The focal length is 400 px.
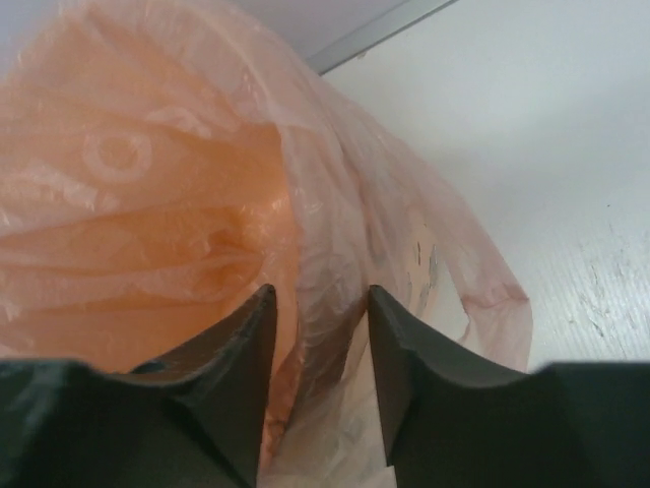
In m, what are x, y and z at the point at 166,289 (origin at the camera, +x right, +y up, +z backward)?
(-0.111, -0.029, -0.273)

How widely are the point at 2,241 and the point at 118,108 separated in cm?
10.2

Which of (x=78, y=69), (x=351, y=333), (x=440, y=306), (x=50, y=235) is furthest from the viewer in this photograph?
(x=440, y=306)

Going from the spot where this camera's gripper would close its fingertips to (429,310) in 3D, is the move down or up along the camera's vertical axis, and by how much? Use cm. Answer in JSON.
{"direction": "down", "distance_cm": 3.7}

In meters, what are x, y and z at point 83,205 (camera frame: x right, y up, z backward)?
(-0.149, 0.025, -0.241)

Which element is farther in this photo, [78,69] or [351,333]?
[78,69]

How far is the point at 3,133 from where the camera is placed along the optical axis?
215mm

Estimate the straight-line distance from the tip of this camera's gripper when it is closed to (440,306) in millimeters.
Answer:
213

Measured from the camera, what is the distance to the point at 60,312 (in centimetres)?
23.8

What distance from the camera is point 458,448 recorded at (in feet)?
0.187

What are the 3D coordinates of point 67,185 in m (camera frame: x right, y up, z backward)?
(-0.156, 0.037, -0.235)

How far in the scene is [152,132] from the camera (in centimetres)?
24.0

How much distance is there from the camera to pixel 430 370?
0.233 ft

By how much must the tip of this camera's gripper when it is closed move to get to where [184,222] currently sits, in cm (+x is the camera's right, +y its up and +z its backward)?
(-9.8, 3.5, -12.7)

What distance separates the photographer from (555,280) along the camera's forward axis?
0.975 feet

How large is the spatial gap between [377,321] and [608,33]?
1.009 feet

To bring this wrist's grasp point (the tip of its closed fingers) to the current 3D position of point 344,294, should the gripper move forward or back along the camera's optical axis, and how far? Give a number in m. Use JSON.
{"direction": "back", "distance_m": 0.018}

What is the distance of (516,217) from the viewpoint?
0.310 m

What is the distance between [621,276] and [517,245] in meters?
0.071

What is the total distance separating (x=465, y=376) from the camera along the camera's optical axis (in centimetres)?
6.8

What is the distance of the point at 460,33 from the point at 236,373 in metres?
0.354

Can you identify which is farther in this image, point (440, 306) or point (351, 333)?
point (440, 306)

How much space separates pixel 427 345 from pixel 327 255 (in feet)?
0.148

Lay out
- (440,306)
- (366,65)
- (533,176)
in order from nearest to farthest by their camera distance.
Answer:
(533,176) < (440,306) < (366,65)

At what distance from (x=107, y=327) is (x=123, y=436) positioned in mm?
242

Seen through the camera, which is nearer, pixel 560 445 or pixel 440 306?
pixel 560 445

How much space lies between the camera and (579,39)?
293 millimetres
